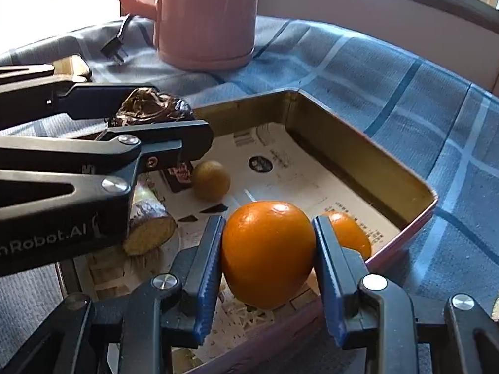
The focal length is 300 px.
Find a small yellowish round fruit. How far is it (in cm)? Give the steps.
Location: (211, 180)
Edges: (190, 175), (230, 187)
Apparent size = sqrt((230 - 190)^2 + (187 - 175)^2) = 42 px
Real size: about 2.7 cm
Distance from the camera = focal length * real size / apparent size = 300 * 2.7 / 42 = 19.3 cm
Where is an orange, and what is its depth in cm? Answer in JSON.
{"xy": [268, 253], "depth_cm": 9.2}
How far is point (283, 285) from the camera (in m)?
0.091
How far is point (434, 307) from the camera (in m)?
0.065
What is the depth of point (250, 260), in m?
0.092
